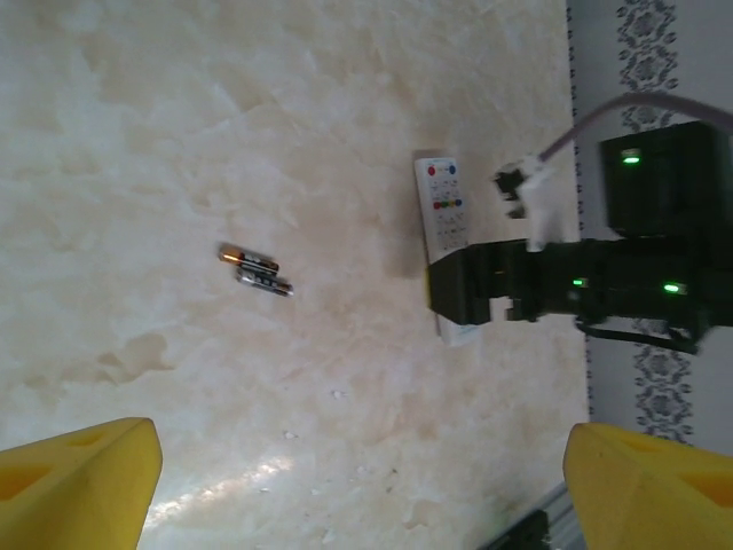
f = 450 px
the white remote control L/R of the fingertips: Right.
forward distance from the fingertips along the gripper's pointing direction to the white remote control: 358 mm.
